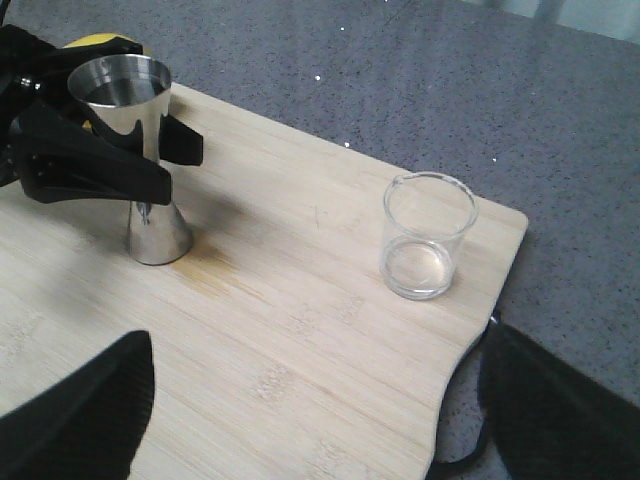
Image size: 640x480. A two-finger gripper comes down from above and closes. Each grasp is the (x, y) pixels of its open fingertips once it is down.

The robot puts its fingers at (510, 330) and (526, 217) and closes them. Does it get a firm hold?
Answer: No

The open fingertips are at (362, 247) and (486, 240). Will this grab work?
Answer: Yes

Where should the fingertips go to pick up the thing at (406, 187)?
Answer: [[361, 223], [487, 251]]

